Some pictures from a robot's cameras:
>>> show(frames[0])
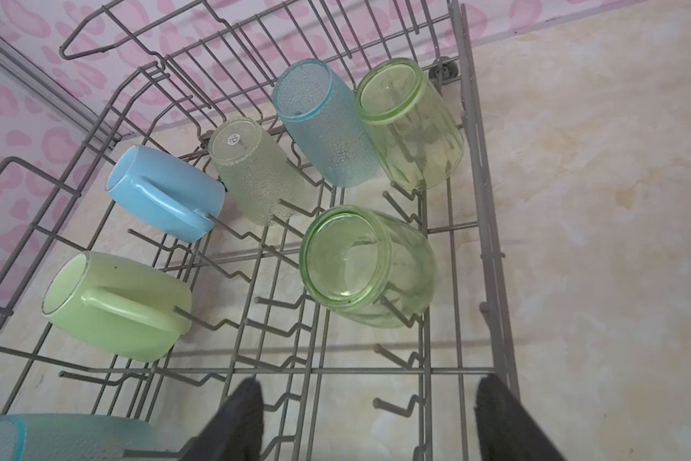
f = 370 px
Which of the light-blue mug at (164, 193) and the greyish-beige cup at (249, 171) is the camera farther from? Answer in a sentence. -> From the camera's viewpoint, the farther of the light-blue mug at (164, 193) and the greyish-beige cup at (249, 171) is the light-blue mug.
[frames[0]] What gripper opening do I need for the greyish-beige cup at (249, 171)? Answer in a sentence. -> The greyish-beige cup at (249, 171) is roughly 6.7 cm across.
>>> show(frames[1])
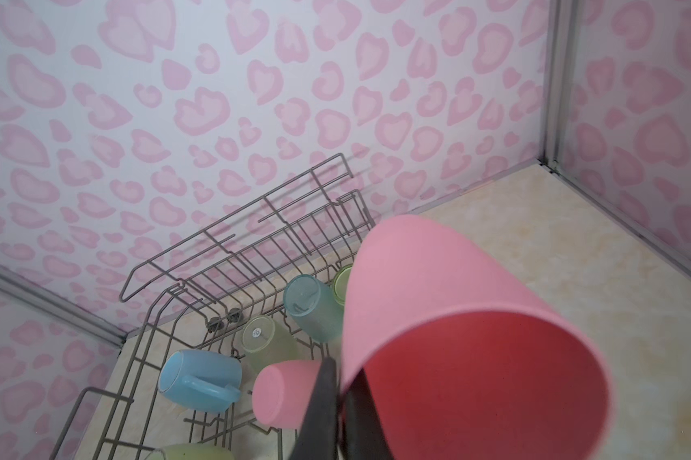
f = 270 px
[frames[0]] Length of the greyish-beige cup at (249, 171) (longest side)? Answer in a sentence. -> The span of the greyish-beige cup at (249, 171) along its longest direction is 11.2 cm.
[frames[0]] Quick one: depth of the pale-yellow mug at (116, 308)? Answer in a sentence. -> The pale-yellow mug at (116, 308) sits 32.0 cm from the camera.
